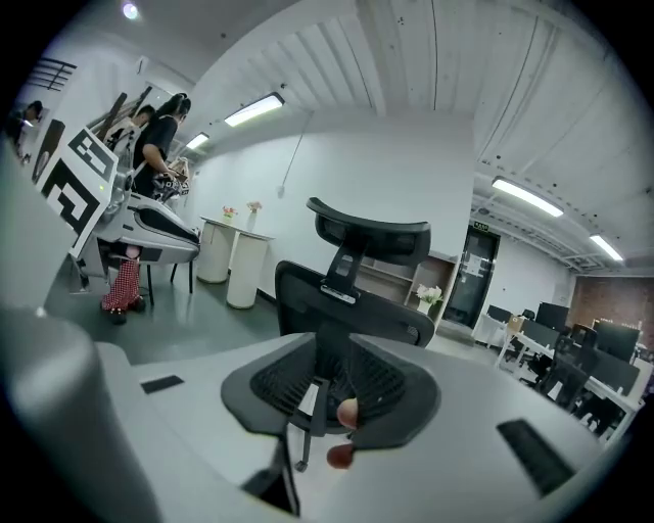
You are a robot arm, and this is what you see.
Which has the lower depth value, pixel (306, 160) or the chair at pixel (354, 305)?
chair at pixel (354, 305)
